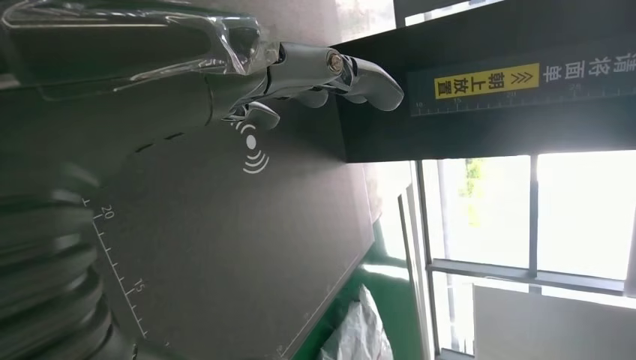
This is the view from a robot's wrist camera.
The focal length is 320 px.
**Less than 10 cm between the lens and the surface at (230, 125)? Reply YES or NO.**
NO

